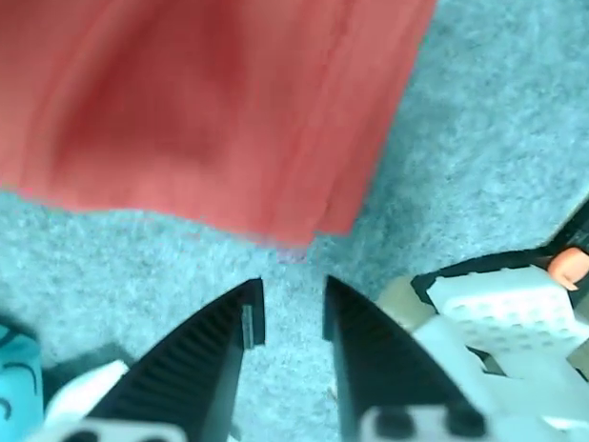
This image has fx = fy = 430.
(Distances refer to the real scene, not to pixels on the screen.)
Prompt: Kindly provide the distance between the spot at (210, 389) and the spot at (293, 329).
Response: 4.5 inches

Prompt: From where this photo was taken, how far away is the spot at (115, 82)?
Response: 5.4 inches

Prompt: Depth comparison between the spot at (385, 337) and the spot at (101, 37): which is farther?
Response: the spot at (101, 37)

